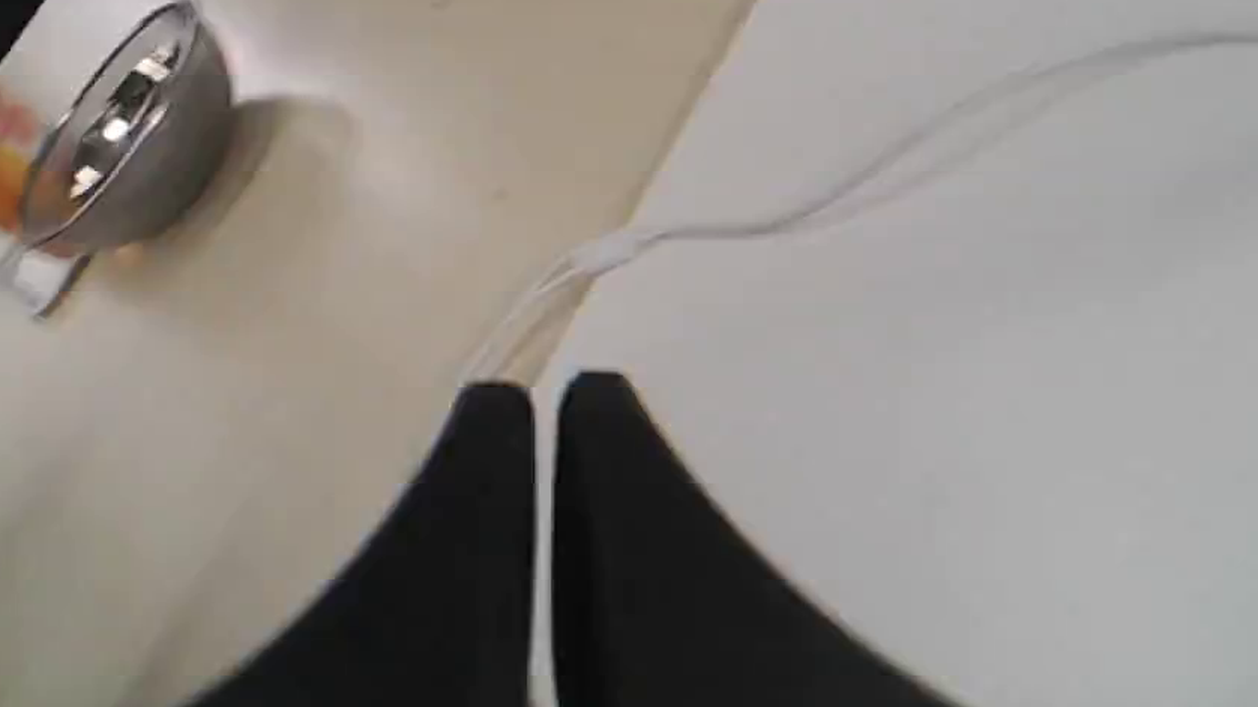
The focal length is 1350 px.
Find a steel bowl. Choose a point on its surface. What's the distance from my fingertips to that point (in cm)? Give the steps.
Where the fingertips would meet: pixel (531, 480), depth ~ 12.2 cm
Steel bowl: pixel (129, 158), depth ~ 101.4 cm
Ahead = object depth - fingertip depth = 101.4 - 12.2 = 89.2 cm
Right of the fingertips ~ -28.7 cm
Down from the fingertips ~ -2.5 cm
Total distance = sqrt(ahead**2 + right**2 + down**2) = sqrt(89.2**2 + (-28.7)**2 + (-2.5)**2) = 93.7 cm
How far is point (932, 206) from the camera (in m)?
0.522
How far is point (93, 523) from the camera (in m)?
0.902
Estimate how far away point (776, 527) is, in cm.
48.7
